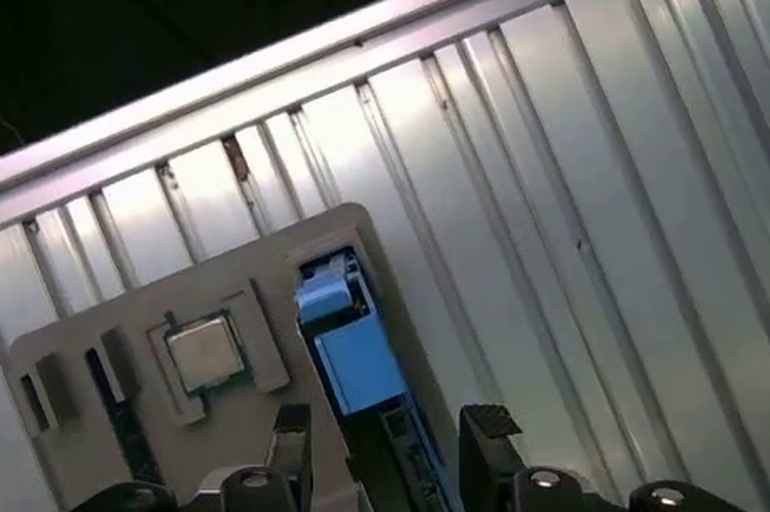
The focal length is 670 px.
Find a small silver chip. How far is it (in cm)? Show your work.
Pixel: (203, 348)
Edges: (194, 323), (218, 384)
Size in pixels = √((218 − 194)² + (384 − 323)²) = 66 px
Actual size ≈ 3.4 cm
Depth = focal length × actual size ÷ size in pixels = 670 × 3.4 ÷ 66 = 34.5 cm
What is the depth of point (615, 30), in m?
0.37
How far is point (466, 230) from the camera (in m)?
0.37
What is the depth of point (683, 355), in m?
0.36
